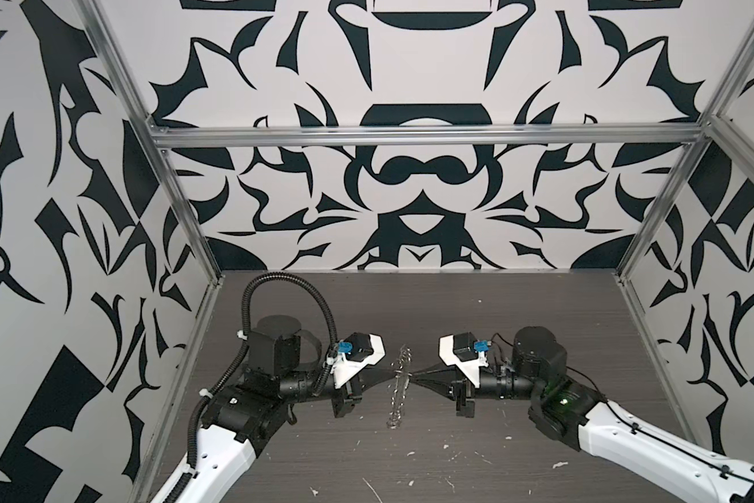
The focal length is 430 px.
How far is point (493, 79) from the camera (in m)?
0.873
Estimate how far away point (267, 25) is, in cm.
79.3
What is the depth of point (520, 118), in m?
0.941
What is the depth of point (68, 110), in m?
0.729
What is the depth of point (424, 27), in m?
0.801
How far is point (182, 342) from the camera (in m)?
1.122
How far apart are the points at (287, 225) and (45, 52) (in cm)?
55.8
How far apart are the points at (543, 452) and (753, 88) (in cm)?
81.9
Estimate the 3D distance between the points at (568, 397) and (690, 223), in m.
0.685
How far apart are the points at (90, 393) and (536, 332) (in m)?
0.798
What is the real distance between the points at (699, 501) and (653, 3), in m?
0.822
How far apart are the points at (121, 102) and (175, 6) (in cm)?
22.2
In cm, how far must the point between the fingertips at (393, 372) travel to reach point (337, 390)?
10.4
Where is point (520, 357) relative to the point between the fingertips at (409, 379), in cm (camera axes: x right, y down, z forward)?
15.0, -4.2, -8.7
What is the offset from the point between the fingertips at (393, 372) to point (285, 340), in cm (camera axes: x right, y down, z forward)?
-13.5, -5.9, -13.2
